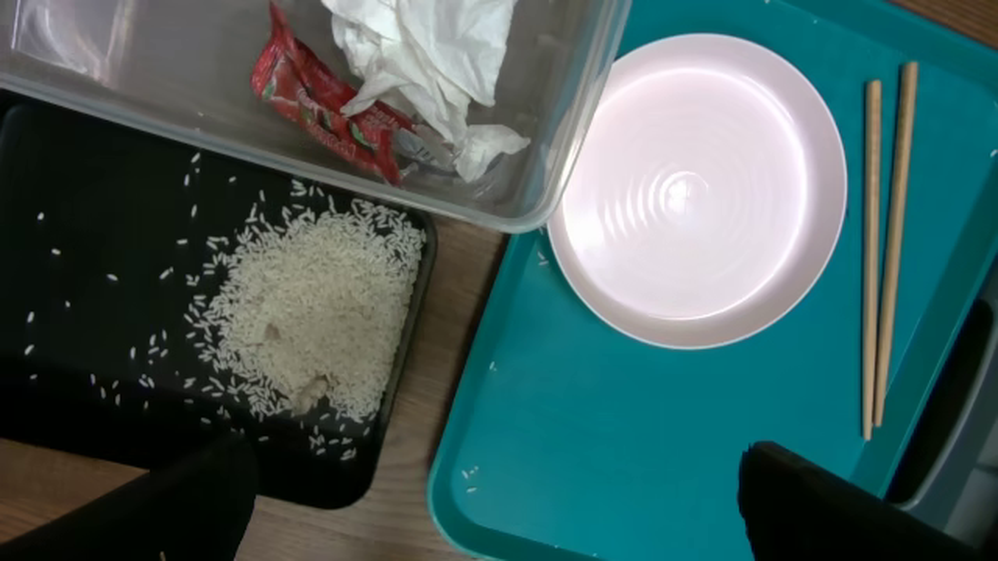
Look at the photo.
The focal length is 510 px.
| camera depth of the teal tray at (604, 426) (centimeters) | 33.9 |
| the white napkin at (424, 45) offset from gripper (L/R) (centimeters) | left by 3.9 |
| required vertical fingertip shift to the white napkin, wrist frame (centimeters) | up by 6.7 |
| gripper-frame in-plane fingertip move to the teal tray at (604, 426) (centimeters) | right by 6.8, then down by 16.4 |
